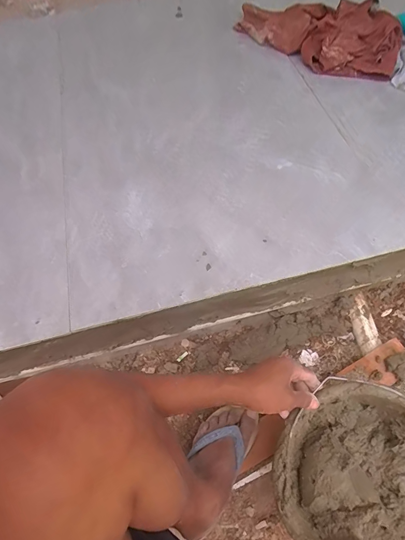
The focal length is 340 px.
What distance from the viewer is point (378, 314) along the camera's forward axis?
0.708 metres

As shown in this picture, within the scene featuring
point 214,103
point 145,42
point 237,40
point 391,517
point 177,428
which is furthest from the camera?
point 145,42

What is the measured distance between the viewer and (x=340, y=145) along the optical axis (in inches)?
28.51

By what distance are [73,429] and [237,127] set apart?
0.728 metres

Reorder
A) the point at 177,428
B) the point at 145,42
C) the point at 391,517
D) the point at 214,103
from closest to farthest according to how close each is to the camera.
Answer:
the point at 391,517 → the point at 177,428 → the point at 214,103 → the point at 145,42

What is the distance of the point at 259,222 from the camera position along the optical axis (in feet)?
2.072

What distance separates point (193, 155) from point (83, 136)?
0.864ft

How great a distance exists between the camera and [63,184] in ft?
2.449

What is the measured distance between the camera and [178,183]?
70.8 cm

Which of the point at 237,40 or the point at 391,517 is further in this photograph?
the point at 237,40

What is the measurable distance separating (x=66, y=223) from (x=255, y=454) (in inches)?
22.17

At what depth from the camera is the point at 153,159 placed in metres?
0.763

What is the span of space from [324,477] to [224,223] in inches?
17.62

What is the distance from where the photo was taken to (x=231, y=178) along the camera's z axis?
71.1 cm

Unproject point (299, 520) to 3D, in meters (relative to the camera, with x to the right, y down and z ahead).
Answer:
(0.137, 0.353, 0.430)

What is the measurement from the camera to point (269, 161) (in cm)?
72.0

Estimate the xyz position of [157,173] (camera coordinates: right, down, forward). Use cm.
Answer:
(-9.3, -19.5, 73.2)

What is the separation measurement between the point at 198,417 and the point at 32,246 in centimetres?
45.6

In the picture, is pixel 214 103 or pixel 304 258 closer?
pixel 304 258

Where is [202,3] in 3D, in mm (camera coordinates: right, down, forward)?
(4, -879, 1245)

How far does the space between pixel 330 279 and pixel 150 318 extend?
0.340 m

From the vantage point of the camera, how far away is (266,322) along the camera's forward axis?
0.722 metres
